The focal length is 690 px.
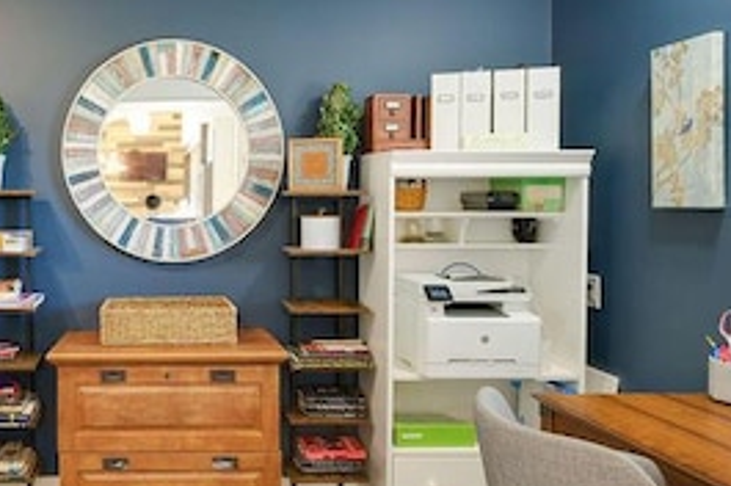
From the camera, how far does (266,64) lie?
292 cm

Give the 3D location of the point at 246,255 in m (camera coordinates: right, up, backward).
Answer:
(-0.52, -0.05, -2.93)

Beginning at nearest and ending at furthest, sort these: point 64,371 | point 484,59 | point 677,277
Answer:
1. point 64,371
2. point 677,277
3. point 484,59

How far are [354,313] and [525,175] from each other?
826 millimetres

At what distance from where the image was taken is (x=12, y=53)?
259 cm

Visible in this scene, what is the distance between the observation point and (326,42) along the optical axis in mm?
3002

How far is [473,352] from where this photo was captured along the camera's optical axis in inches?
108

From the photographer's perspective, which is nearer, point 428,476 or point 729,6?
point 729,6

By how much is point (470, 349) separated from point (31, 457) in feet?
5.65

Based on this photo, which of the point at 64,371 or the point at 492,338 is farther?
the point at 492,338

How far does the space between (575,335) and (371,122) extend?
1094 mm

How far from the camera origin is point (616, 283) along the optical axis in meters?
2.95

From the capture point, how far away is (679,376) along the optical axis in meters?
2.68

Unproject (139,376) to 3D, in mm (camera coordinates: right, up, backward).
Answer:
(-794, -466, -2331)

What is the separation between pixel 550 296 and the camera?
10.2 ft

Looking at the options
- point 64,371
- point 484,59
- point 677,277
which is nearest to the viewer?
point 64,371

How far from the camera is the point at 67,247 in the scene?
271 centimetres

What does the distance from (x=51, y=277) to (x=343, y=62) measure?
1.56m

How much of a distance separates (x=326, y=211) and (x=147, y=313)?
37.3 inches

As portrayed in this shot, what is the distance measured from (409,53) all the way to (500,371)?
1.35 m

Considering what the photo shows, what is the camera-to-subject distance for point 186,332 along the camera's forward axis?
2.48 meters

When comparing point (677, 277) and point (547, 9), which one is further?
point (547, 9)

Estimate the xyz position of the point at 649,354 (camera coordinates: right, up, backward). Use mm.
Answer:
(900, -364, -2796)
